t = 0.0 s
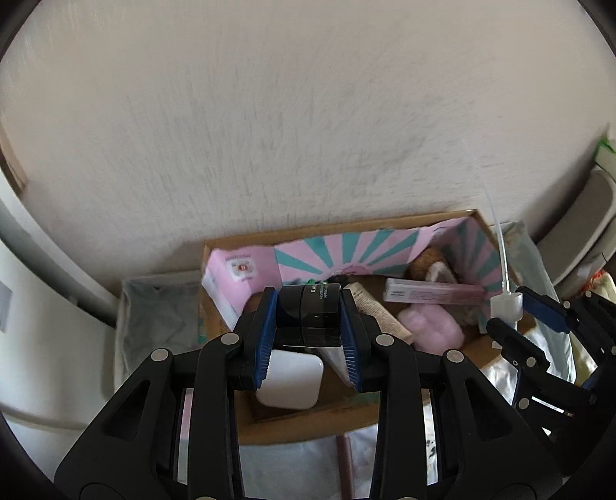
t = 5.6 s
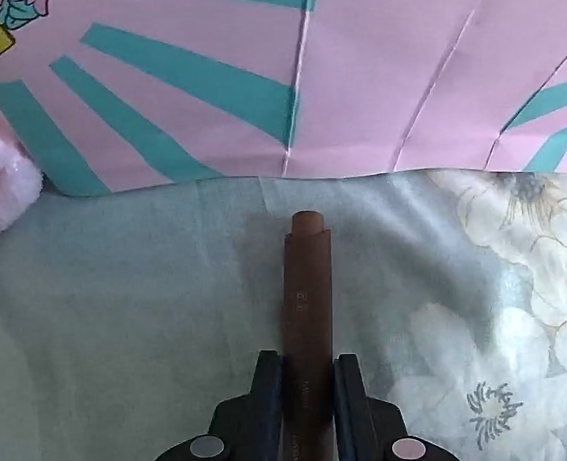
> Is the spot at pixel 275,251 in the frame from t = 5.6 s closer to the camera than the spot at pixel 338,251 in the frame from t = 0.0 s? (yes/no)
yes
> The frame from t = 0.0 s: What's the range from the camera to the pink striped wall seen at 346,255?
~24.2 cm
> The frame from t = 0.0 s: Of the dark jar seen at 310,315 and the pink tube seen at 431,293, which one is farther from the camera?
the pink tube
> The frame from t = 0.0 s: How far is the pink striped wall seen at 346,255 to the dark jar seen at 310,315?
~14.1 cm
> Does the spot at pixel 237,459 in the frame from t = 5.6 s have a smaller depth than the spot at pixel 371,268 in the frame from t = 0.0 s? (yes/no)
yes
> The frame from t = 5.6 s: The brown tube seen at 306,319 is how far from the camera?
~12.3 cm
